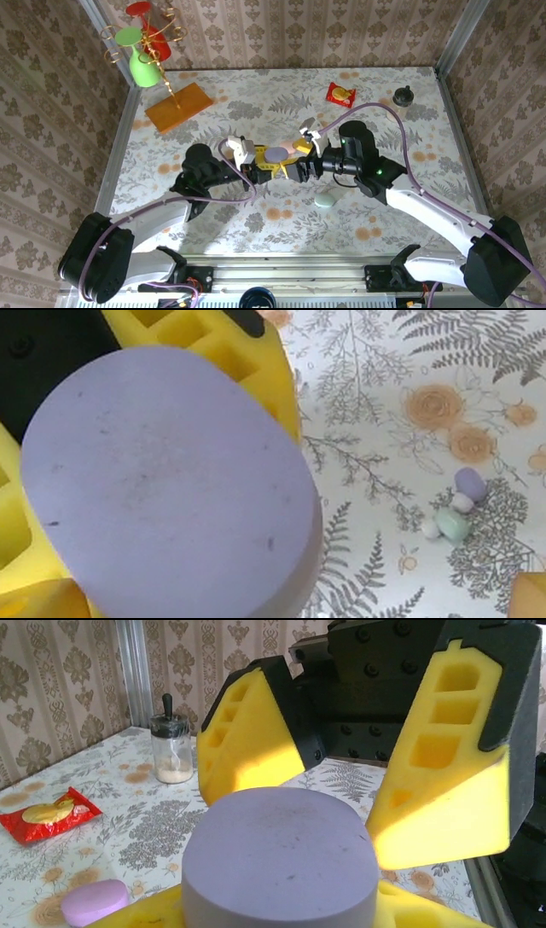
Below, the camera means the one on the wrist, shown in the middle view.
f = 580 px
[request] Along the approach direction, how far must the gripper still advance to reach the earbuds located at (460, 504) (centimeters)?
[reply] About 20.8 cm
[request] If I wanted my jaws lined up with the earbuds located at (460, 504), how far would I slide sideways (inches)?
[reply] Right: 3.9 in
